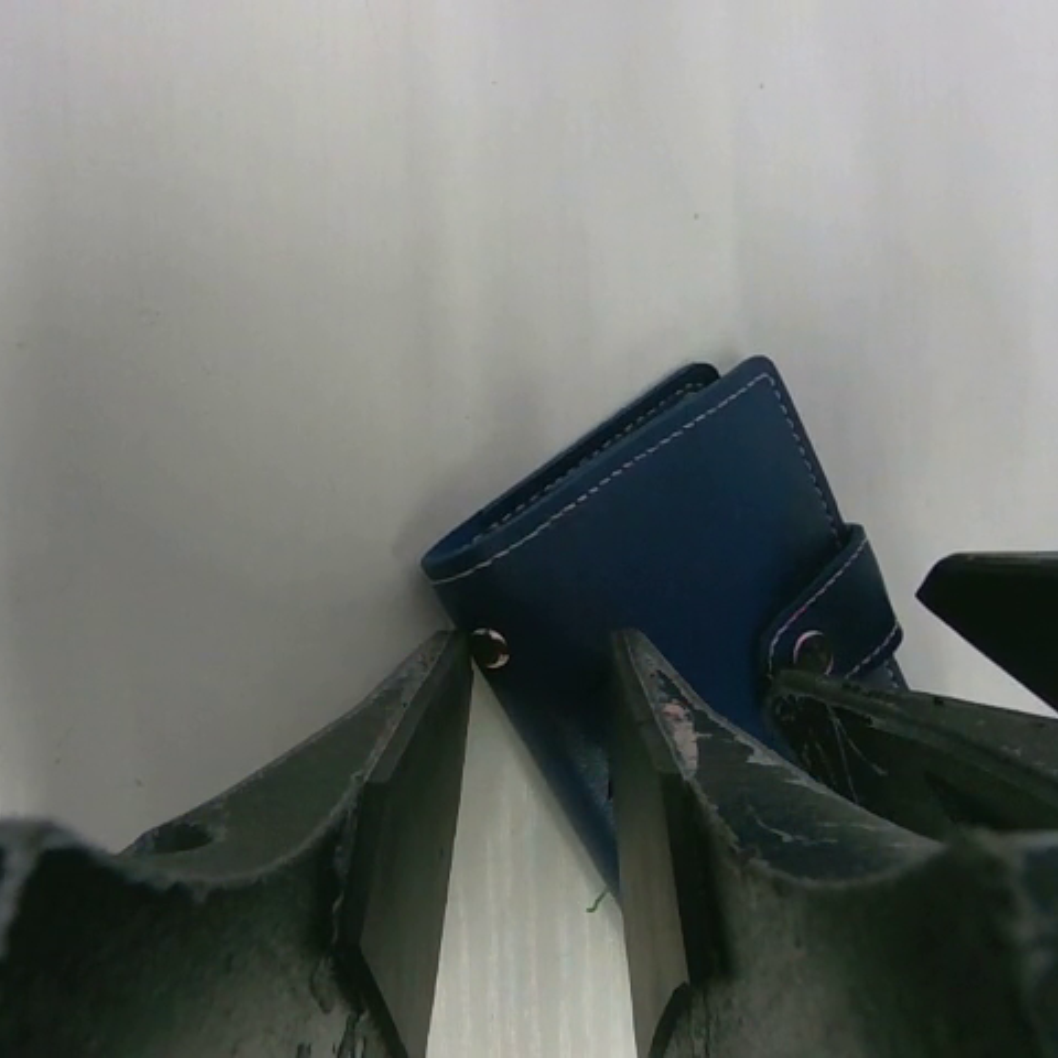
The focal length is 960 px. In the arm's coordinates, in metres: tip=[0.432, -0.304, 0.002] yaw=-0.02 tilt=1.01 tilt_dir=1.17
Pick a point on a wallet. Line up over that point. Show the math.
Wallet: pixel (671, 534)
Spot straight below the gripper: (527, 650)
Error right in the picture ≈ 0.022 m
Error up in the picture ≈ 0.017 m
Picture right, in the arm's axes = (cos(yaw), sin(yaw)) = (cos(-0.02), sin(-0.02)) = (1.000, -0.020)
Picture up, in the arm's axes = (-sin(yaw), cos(yaw)) = (0.020, 1.000)
Move = error right * picture right + error up * picture up = 0.022 * (1.000, -0.020) + 0.017 * (0.020, 1.000) = (0.022, 0.017) m
New position = tip + move = (0.432, -0.304) + (0.022, 0.017) = (0.454, -0.287) m
Length of the move = sqrt(0.022^2 + 0.017^2) = 0.028 m
Lined up already (within 0.02 m)? 0.028 >= 0.02, so no
